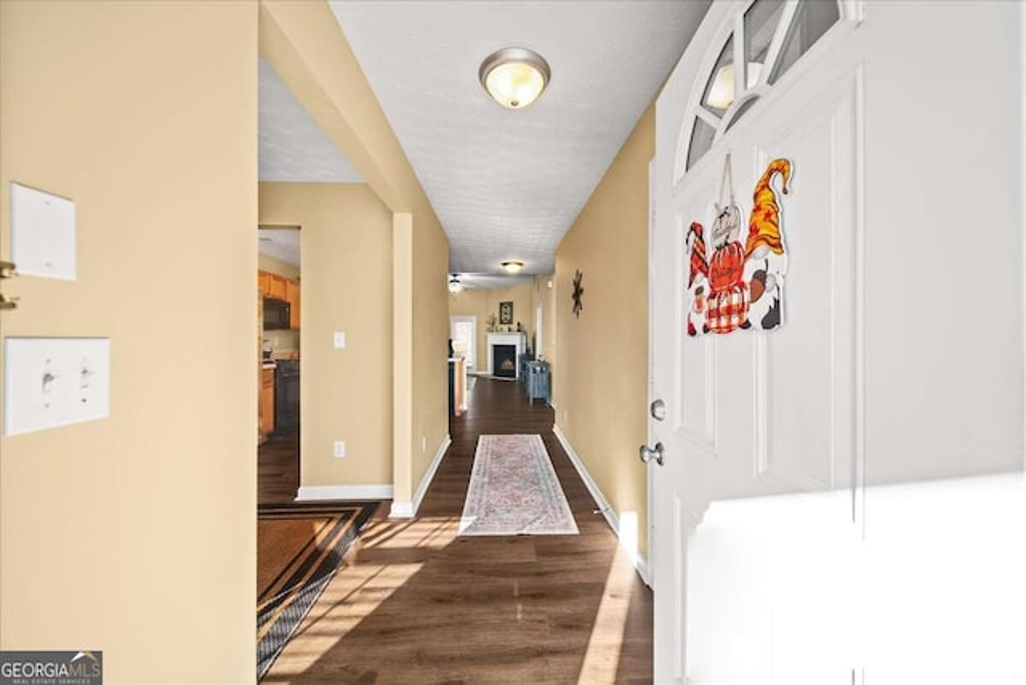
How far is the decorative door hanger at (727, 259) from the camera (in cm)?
83.8
